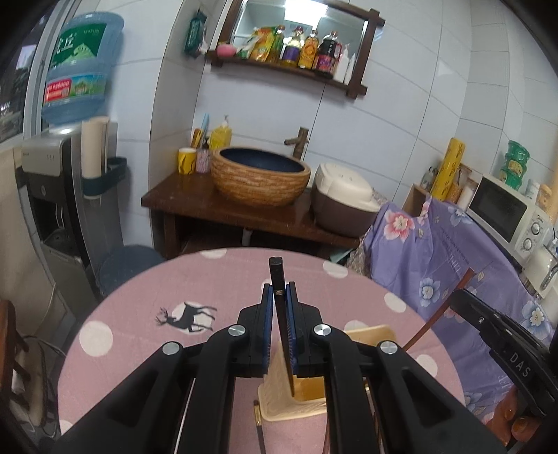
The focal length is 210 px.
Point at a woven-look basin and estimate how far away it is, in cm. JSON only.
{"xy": [254, 177], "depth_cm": 64.1}
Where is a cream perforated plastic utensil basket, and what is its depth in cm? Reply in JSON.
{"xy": [278, 404], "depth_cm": 16.4}
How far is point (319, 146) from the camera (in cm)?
100.1
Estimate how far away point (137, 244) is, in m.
0.805
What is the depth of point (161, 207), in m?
0.643
